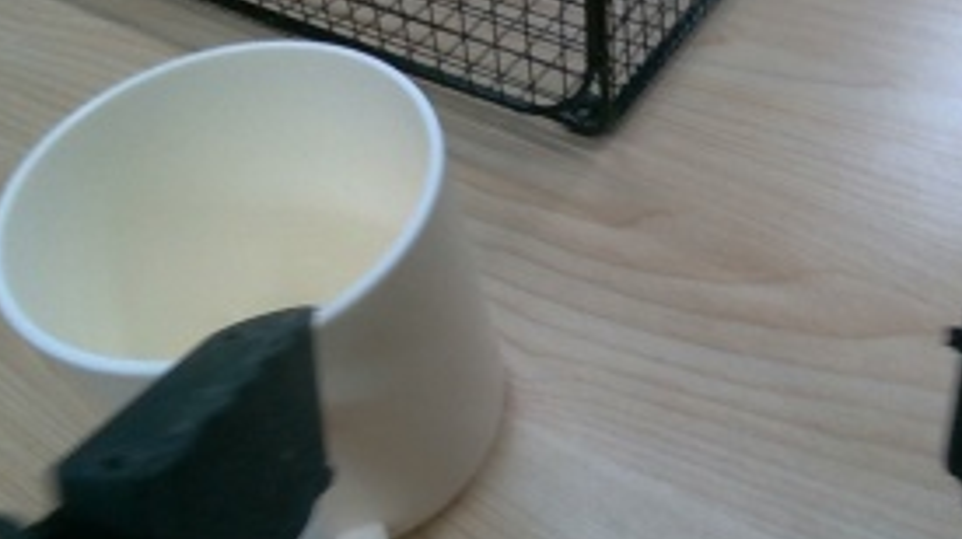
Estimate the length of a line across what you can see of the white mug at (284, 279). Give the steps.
Real span ≈ 11.4 cm
Opposite edges: (105, 93), (472, 473)
Apparent span = √((472 - 105)² + (473 - 93)²) = 528 px
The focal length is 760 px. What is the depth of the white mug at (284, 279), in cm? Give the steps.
Depth = focal length · real span / apparent span = 760 · 11.4 / 528 = 16.4 cm
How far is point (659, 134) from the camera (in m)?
0.269
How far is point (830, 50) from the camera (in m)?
0.292
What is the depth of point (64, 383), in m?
0.220
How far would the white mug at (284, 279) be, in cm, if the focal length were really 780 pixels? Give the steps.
Depth = focal length · real span / apparent span = 780 · 11.4 / 528 = 16.8 cm
